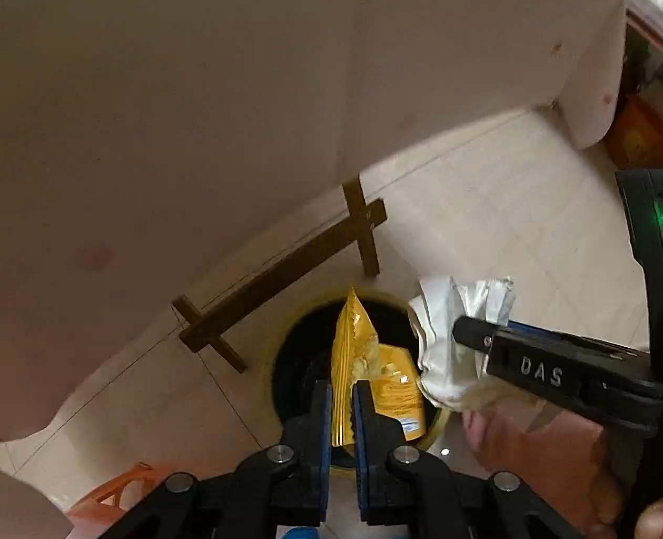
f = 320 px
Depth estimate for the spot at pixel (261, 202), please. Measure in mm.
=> around 131mm
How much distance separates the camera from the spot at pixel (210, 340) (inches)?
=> around 19.1in
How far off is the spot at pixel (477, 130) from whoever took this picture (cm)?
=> around 87.1cm
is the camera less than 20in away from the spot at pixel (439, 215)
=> no
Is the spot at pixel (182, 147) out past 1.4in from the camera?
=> yes
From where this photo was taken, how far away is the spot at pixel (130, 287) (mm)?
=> around 113mm
